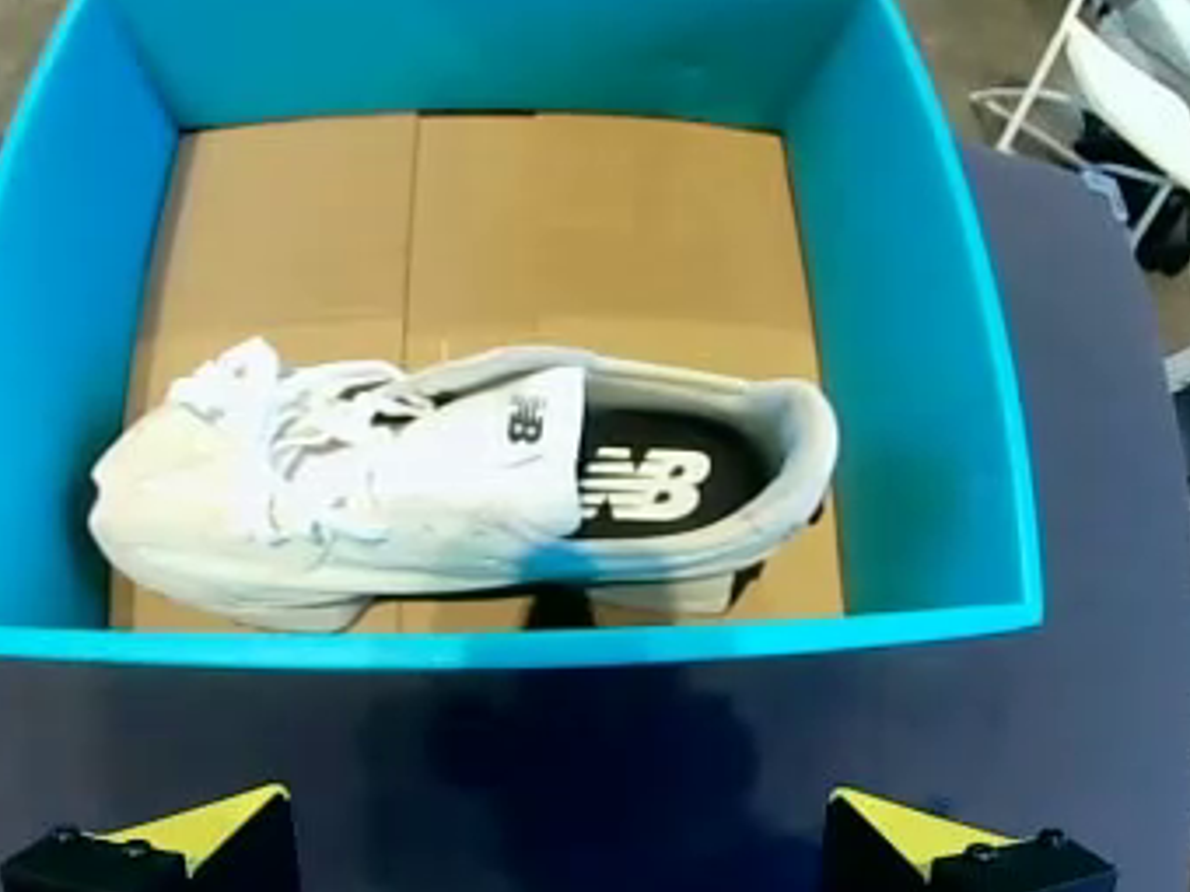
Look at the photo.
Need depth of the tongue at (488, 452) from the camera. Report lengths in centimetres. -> Maybe 21.7 cm.
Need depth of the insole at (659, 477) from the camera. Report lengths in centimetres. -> Maybe 28.5 cm.
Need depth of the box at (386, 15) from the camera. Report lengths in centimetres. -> Maybe 27.9 cm.
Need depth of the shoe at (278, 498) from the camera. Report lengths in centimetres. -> Maybe 23.4 cm.
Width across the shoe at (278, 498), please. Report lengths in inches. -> 3.0 in wide.
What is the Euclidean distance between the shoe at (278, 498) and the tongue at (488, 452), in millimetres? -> Roughly 76 mm in a straight line.
